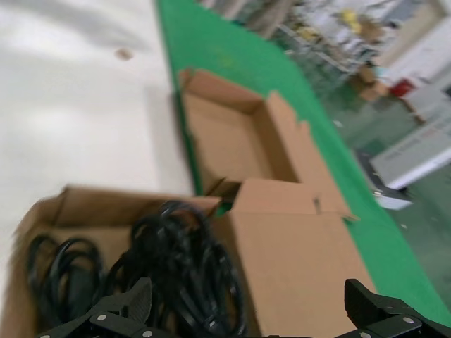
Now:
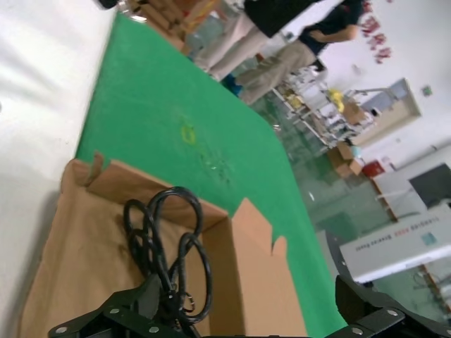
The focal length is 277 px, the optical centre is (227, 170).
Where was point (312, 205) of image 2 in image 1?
[343, 132]
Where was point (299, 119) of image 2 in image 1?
[313, 51]
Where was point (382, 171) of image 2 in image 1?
[412, 87]
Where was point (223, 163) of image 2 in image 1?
[253, 79]
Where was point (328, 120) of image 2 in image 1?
[345, 45]
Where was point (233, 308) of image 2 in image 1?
[279, 143]
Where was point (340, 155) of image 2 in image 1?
[362, 79]
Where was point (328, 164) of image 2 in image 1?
[351, 91]
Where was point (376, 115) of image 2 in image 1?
[396, 27]
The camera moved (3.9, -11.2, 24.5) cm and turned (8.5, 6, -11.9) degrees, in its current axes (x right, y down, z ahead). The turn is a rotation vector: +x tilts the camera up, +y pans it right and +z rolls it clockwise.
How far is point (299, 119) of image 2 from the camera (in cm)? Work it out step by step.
In image 1: (313, 51)
Lens distortion: small
With the camera's turn undone = (313, 51) rotated by (-8.5, -6, 11.9) degrees = (296, 115)
Parallax in y = 115 - 119 = -4 px, too small to triangulate
Depth ~ 465.1 cm
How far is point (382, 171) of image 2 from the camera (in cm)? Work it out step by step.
In image 1: (412, 87)
Lens distortion: small
With the camera's turn undone = (412, 87) rotated by (-8.5, -6, 11.9) degrees = (377, 167)
Parallax in x = 377 - 382 = -5 px, too small to triangulate
Depth ~ 656.2 cm
